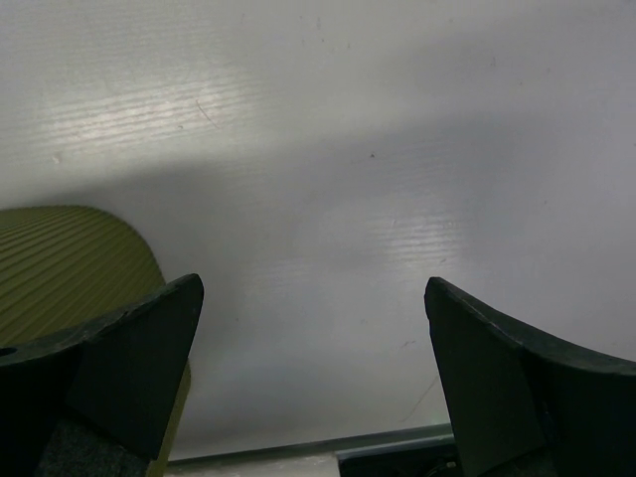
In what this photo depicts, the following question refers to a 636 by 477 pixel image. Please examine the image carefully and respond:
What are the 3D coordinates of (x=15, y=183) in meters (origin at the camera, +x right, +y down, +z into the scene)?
(-0.210, -0.035, 0.260)

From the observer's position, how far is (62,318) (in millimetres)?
173

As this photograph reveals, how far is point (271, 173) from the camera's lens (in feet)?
0.867

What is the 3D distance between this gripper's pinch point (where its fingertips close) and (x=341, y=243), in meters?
0.136

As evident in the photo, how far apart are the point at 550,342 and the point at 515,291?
0.240 m

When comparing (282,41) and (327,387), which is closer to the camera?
(282,41)

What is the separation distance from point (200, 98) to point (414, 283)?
19.9 centimetres

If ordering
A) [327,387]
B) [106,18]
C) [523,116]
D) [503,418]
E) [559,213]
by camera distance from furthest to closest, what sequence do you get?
[327,387] > [559,213] > [523,116] > [106,18] > [503,418]

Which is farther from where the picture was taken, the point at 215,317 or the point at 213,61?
the point at 215,317

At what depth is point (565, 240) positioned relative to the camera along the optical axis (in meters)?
0.289

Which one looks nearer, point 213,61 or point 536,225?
point 213,61

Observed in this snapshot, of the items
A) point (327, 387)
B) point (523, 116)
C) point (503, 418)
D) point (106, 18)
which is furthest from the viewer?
point (327, 387)

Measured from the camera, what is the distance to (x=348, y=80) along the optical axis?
0.806 feet

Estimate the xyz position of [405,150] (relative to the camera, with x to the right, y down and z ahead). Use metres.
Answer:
(0.053, -0.057, 0.262)

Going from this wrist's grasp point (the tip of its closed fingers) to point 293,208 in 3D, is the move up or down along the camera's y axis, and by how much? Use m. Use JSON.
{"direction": "up", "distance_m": 0.038}

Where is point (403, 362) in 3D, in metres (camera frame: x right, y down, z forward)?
(0.064, 0.105, 0.322)

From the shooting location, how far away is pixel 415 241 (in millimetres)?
285

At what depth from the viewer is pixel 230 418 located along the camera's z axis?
13.28 inches

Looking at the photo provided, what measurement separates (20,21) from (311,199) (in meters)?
0.202

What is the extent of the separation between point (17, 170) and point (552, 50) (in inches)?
14.03

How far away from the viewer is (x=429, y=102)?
0.252m

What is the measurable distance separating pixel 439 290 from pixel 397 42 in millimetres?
175

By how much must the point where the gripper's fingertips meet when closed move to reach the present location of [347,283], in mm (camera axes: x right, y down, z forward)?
(21, 17, 146)

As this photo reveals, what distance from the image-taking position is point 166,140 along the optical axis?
254 millimetres

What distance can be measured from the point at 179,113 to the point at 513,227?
0.802 ft

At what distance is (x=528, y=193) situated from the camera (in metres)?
0.276

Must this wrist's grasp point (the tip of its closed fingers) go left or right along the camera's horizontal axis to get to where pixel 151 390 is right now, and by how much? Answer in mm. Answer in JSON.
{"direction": "left", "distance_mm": 44}
